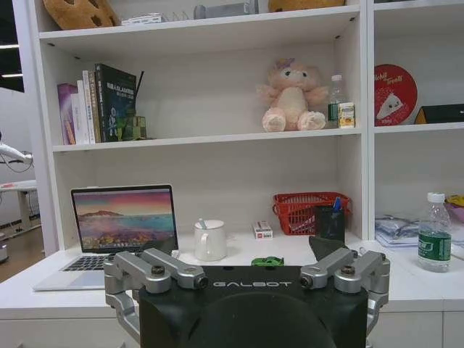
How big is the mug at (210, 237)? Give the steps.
Physical size ≈ 11.1 cm
Edge pixels: (210, 220), (210, 260)
Size in the image = 260 − 220 = 40 px
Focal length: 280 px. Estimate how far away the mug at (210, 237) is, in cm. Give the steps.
Distance = focal length × physical size / size in the image = 280 × 11.1 / 40 = 77.7 cm
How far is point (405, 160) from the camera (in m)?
1.070
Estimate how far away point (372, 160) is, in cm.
84.4
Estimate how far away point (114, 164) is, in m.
1.138
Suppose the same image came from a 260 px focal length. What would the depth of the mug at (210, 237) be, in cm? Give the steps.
Distance = focal length × physical size / size in the image = 260 × 11.1 / 40 = 72.2 cm
